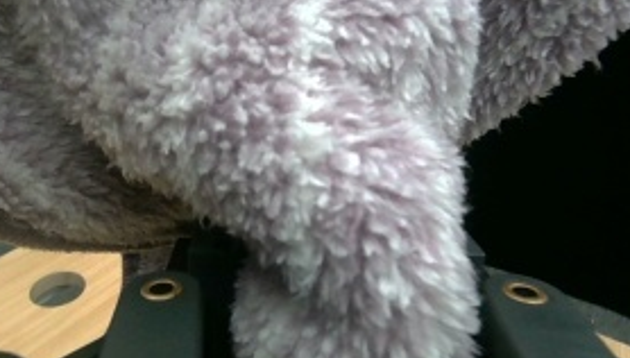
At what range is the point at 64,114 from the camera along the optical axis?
75 mm

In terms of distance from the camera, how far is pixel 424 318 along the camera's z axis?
0.062 m

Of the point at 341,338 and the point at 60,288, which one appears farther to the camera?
the point at 60,288

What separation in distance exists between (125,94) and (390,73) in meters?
0.038

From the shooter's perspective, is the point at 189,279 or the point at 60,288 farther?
the point at 60,288

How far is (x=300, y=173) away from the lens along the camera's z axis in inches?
2.47

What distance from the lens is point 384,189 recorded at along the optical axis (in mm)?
64

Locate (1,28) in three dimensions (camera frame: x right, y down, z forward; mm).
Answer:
(-48, -23, 70)

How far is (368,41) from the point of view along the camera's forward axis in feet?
0.228

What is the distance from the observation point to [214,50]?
6.7 centimetres

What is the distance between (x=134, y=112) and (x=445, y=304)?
4.9cm

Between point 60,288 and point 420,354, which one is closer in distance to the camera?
point 420,354

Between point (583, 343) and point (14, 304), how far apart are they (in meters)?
0.473

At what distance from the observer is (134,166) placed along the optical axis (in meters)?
0.071

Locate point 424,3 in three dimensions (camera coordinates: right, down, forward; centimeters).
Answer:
(1.5, -2.5, 7.2)

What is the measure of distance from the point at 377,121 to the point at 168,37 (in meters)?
0.032

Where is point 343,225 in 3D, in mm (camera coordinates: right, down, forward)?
(3, 6, 62)

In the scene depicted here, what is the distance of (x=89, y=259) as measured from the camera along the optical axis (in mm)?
479

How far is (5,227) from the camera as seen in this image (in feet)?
0.258

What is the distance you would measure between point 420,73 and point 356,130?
15mm
